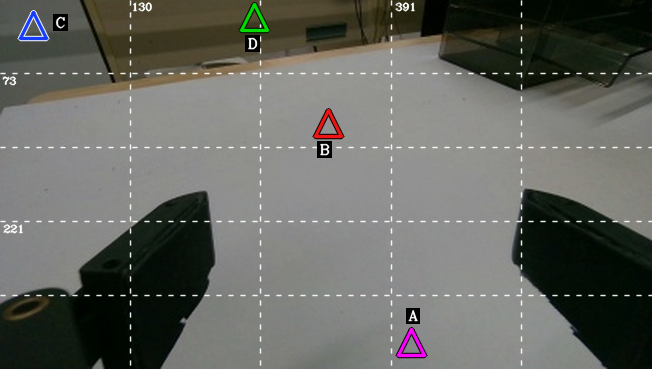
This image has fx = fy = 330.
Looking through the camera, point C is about 101.0 centimetres away.
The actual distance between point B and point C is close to 121.8 centimetres.
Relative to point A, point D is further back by 119.2 centimetres.
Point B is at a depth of 30.2 centimetres.
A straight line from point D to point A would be 143.9 centimetres long.
